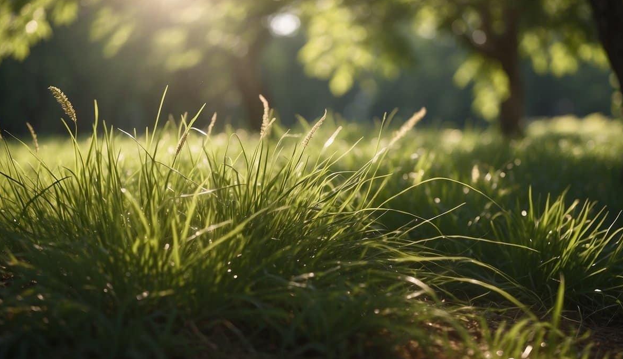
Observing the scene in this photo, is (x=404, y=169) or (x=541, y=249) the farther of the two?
(x=404, y=169)

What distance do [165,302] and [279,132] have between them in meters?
3.15

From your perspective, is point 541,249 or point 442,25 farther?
point 442,25

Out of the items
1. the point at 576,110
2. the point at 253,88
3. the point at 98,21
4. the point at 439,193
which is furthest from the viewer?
the point at 576,110

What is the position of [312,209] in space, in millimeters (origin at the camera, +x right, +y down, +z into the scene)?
(3, 146, 2509)

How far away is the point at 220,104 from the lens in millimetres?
34363

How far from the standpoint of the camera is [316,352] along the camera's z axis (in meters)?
1.95

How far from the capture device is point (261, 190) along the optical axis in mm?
2443

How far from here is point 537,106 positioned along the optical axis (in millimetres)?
47606

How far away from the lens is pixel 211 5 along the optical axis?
920 centimetres

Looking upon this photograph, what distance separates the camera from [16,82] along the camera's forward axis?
85.3 feet

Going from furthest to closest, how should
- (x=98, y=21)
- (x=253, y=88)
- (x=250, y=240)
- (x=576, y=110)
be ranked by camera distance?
(x=576, y=110) → (x=253, y=88) → (x=98, y=21) → (x=250, y=240)

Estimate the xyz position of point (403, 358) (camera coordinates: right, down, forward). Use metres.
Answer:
(0.34, 0.66, 1.91)

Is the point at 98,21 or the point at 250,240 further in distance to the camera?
the point at 98,21

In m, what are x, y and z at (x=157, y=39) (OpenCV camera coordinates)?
(-3.21, -2.90, 10.83)

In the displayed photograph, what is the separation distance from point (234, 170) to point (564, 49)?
11.7m

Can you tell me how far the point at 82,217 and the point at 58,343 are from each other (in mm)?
693

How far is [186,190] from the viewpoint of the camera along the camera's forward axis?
2927mm

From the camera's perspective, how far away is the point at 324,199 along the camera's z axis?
2.67 m

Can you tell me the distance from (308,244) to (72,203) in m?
1.11

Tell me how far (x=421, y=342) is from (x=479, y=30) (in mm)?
10721

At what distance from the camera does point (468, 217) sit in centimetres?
339

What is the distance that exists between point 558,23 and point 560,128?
223 inches
